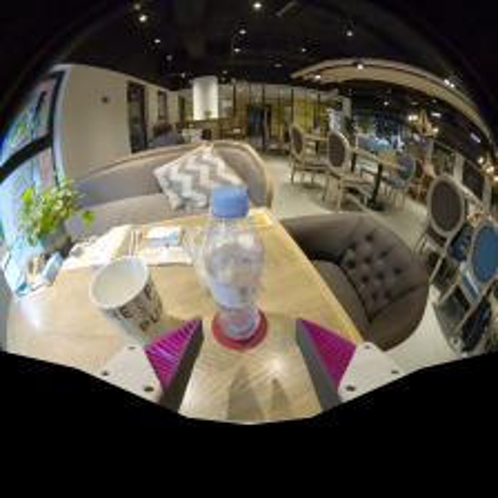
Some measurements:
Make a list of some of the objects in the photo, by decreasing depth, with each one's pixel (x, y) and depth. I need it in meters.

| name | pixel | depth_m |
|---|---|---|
| wooden dining chair | [270, 141] | 5.485 |
| green potted plant | [350, 125] | 4.551 |
| wooden dining chair | [303, 161] | 2.496 |
| wooden dining chair | [339, 158] | 1.879 |
| gray sofa | [127, 190] | 1.234 |
| chevron pillow | [176, 203] | 1.119 |
| chevron pillow | [194, 178] | 1.096 |
| brown tufted armchair | [379, 281] | 0.586 |
| red round coaster | [218, 334] | 0.281 |
| white paper cup | [125, 292] | 0.238 |
| plastic bottle | [234, 250] | 0.170 |

